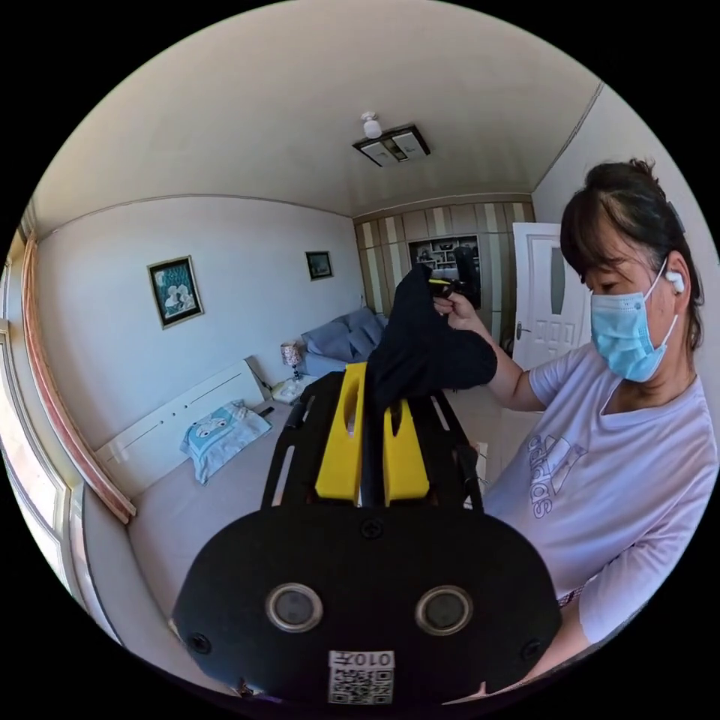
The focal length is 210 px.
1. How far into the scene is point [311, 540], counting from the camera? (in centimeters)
Looks like 4.3 cm.
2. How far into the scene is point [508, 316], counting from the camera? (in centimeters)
Looks like 291.6 cm.
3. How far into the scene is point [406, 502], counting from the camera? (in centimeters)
Looks like 6.0 cm.
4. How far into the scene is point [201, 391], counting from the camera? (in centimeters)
Looks like 162.0 cm.
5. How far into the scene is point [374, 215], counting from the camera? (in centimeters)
Looks like 324.2 cm.
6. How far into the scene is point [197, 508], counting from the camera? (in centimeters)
Looks like 96.3 cm.
